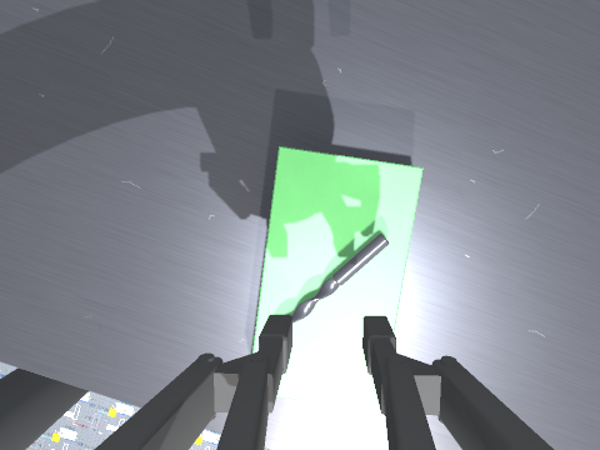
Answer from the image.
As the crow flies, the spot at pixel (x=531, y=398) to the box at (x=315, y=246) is 7.6 in.
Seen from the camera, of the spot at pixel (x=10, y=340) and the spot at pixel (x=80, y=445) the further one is the spot at pixel (x=80, y=445).
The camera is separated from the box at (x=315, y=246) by 8.5 in.
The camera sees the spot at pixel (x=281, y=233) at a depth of 8.5 in.
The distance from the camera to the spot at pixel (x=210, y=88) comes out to 9.1 in.
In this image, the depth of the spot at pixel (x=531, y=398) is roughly 9.7 in.
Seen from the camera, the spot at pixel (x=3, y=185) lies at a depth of 9.7 in.
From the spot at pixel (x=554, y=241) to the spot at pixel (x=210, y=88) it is 9.7 in.
